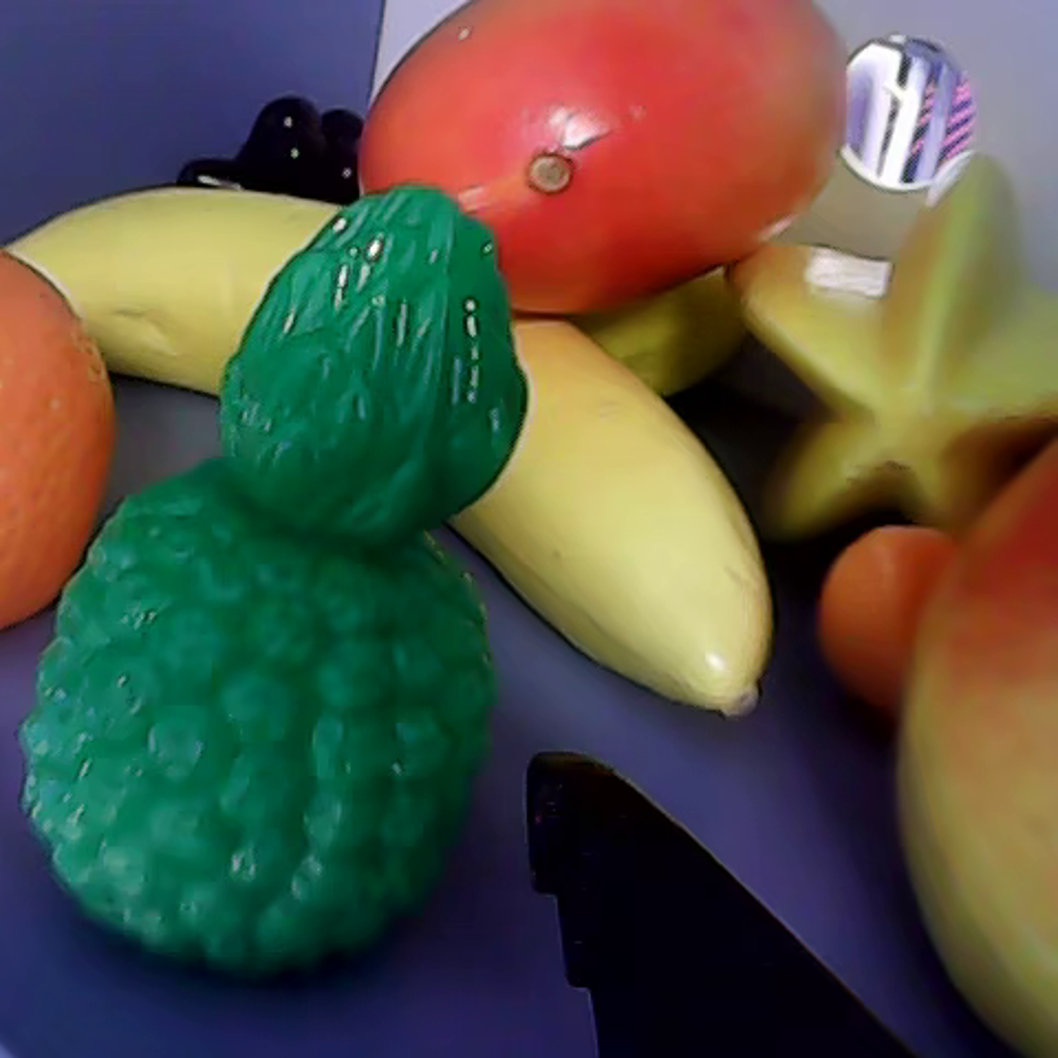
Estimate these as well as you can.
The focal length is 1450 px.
1. how big is the pineapple lengthwise
(in centimetres) A rough figure will do. Just the number.
7
2. Quick check: width of the pineapple in centimetres? A rough figure will do. Just the number.
3
3. How far is the pineapple from where the picture was taken in centimetres? A rough figure will do. Just the number.
11
4. Please report the distance between the lens and the star fruit. (in centimetres) A rough figure will do. Just the number.
19
